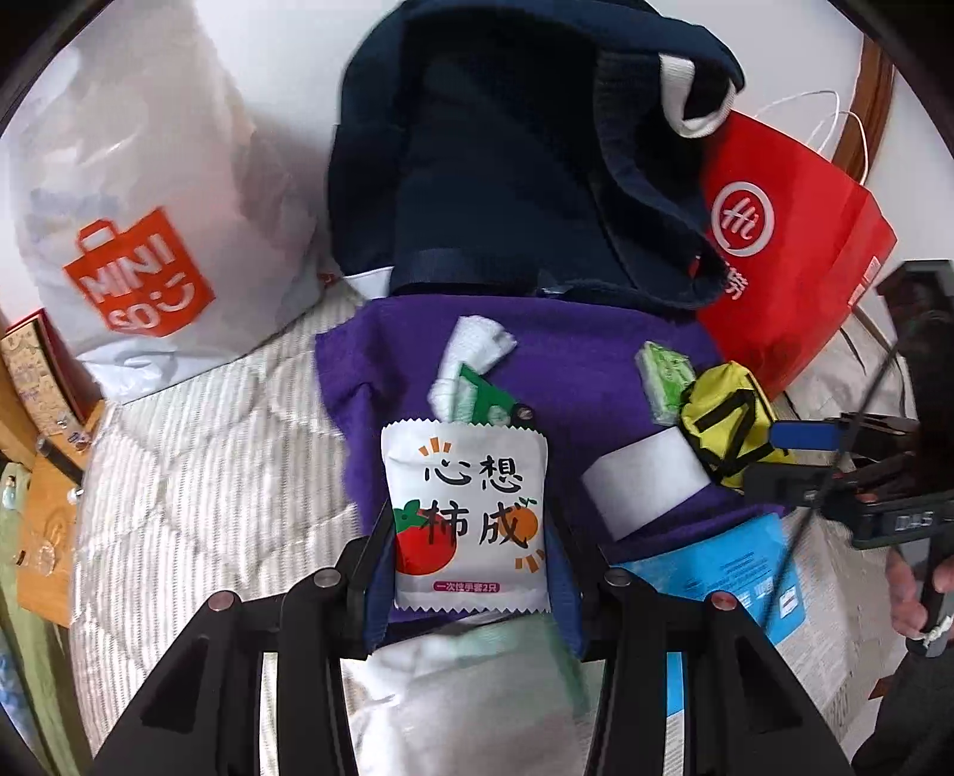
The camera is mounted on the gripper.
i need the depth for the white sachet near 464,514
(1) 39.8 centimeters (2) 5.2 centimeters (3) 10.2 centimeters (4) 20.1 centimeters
(3) 10.2 centimeters
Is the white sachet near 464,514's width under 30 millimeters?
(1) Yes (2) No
(2) No
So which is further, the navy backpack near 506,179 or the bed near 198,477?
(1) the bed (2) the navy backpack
(2) the navy backpack
